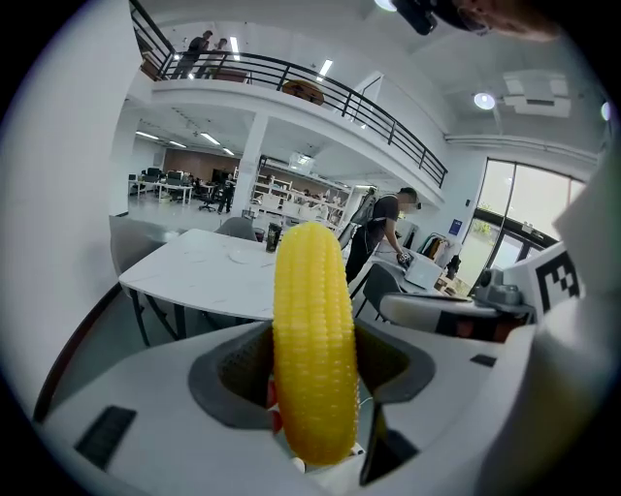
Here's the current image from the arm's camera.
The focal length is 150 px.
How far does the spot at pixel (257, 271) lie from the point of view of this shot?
71 centimetres
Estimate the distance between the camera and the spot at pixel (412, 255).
140 centimetres
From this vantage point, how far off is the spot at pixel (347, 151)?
274 centimetres
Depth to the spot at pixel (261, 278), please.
67 centimetres
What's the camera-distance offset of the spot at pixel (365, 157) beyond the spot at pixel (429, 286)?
145 centimetres
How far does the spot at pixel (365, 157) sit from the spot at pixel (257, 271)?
310 centimetres
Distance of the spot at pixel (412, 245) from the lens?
426 centimetres
